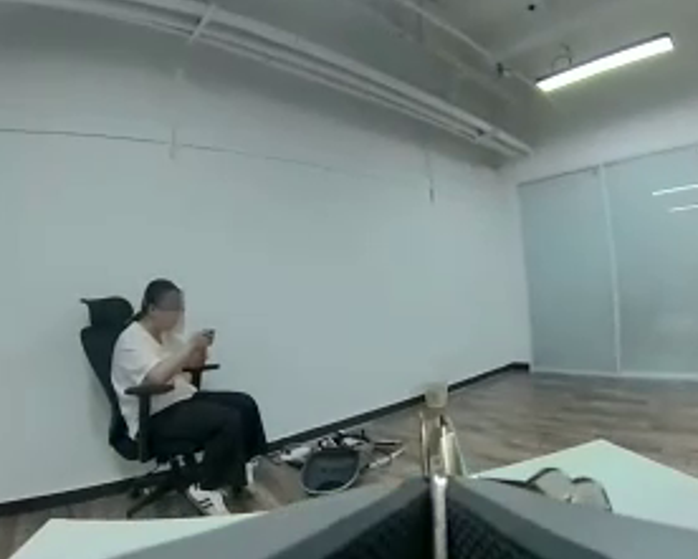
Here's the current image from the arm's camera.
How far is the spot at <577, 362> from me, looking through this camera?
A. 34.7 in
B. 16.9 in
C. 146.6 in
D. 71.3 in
C. 146.6 in
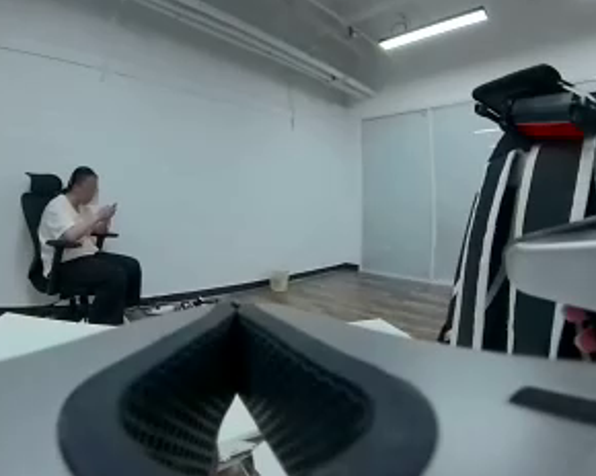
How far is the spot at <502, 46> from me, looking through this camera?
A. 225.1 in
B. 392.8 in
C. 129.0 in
C. 129.0 in
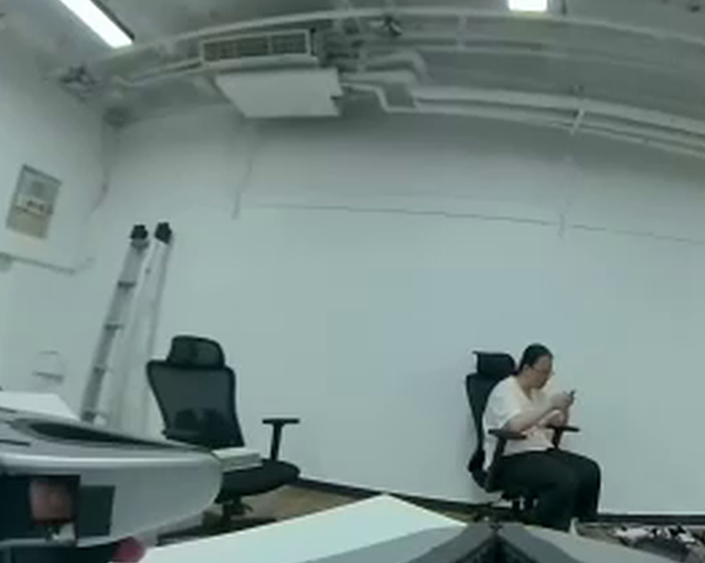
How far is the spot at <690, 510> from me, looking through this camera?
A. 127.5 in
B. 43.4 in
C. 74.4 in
C. 74.4 in
